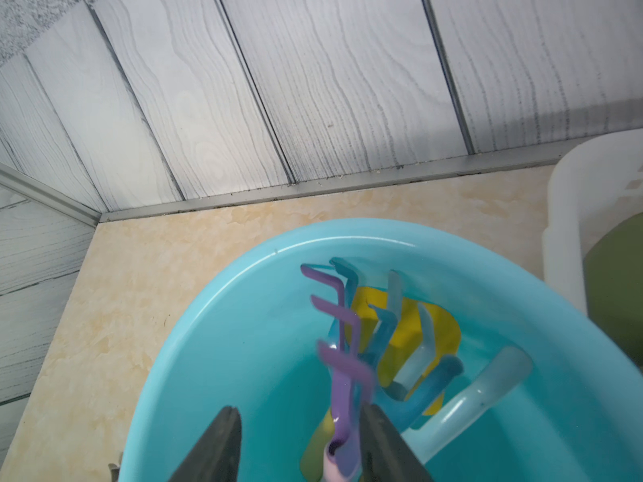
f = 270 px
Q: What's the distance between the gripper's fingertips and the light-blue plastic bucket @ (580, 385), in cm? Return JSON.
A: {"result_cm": 9.1}
